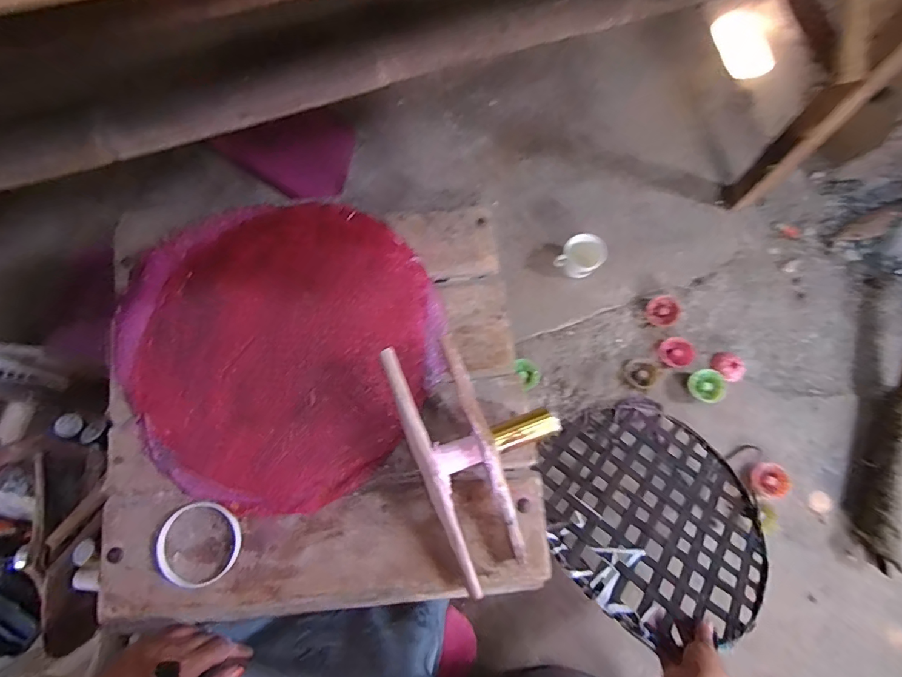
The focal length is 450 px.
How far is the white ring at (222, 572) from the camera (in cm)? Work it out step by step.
Endpoints: (153, 545), (242, 545)
Real size ≈ 10.2 cm
Apparent size = 242 - 153 = 89 px
Distance = focal length × real size / apparent size = 450 × 10.2 / 89 = 51.6 cm
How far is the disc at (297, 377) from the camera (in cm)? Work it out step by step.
Endpoints: (111, 361), (442, 363)
Real size ≈ 42.0 cm
Apparent size = √((442 - 111)² + (363 - 361)²) = 331 px
Distance = focal length × real size / apparent size = 450 × 42.0 / 331 = 57.1 cm
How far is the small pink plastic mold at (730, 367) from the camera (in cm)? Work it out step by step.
Endpoints: (714, 354), (742, 377)
Real size ≈ 7.5 cm
Apparent size = √((742 - 714)² + (377 - 354)²) = 36 px
Distance = focal length × real size / apparent size = 450 × 7.5 / 36 = 93.8 cm
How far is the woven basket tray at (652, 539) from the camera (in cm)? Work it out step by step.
Endpoints: (652, 402), (654, 651)
Real size ≈ 41.6 cm
Apparent size = √((654 - 652)² + (651 - 402)²) = 249 px
Distance = focal length × real size / apparent size = 450 × 41.6 / 249 = 75.2 cm
